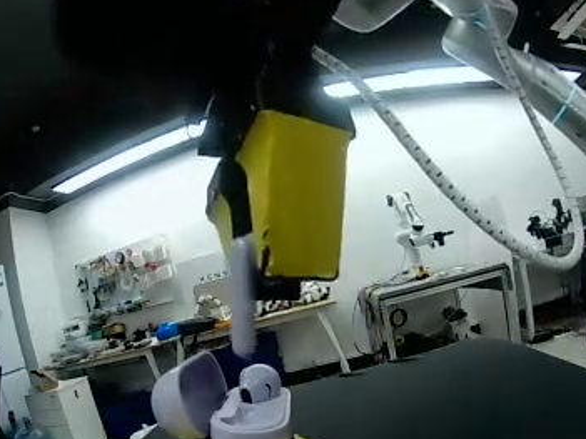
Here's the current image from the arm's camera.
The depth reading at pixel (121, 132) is 3.1 m.
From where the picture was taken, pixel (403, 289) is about 2.2 m away.
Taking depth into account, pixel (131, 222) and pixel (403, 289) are 2.7 m apart.
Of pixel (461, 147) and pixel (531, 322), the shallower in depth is pixel (531, 322).
